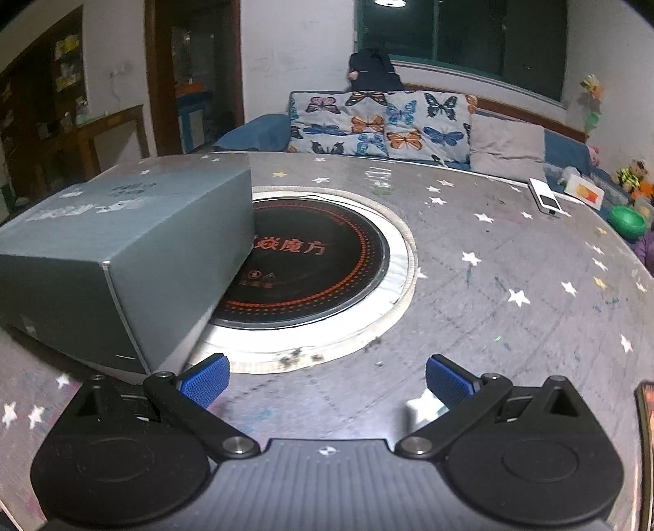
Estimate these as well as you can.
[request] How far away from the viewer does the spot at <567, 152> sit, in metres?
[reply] 1.572
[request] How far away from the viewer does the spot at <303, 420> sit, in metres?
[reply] 0.164
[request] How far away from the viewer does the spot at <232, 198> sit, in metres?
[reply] 0.232
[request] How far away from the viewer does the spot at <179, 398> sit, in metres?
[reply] 0.072
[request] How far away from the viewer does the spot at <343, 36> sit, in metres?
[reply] 1.564
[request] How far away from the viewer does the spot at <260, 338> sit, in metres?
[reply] 0.216
